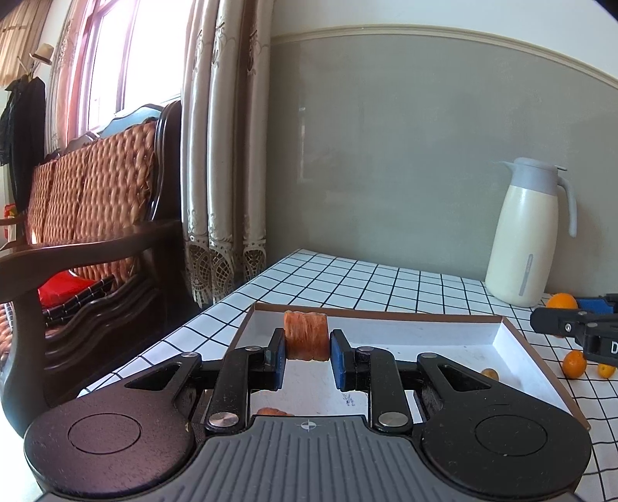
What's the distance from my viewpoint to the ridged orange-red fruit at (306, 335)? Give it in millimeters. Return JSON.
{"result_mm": 140}
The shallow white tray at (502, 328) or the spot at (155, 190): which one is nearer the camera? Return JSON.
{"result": "shallow white tray at (502, 328)"}
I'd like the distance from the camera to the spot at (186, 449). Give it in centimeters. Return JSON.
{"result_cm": 4.8}
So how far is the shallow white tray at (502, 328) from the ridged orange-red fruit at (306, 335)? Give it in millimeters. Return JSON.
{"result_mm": 320}
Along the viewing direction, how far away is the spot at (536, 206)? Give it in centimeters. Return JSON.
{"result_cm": 38.7}
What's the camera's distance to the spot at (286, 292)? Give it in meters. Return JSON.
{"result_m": 0.484}
